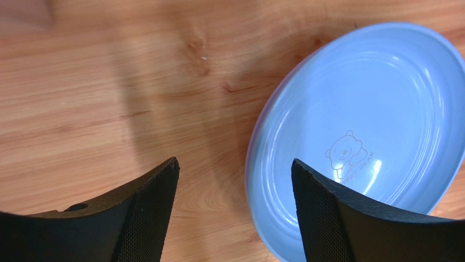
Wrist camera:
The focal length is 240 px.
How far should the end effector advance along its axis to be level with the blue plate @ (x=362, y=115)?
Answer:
2.0 inches or so.
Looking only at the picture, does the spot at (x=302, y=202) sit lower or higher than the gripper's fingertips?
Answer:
The spot at (x=302, y=202) is lower in the picture.
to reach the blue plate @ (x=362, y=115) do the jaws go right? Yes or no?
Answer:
yes
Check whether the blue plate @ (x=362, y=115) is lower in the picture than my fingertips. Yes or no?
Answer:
No.
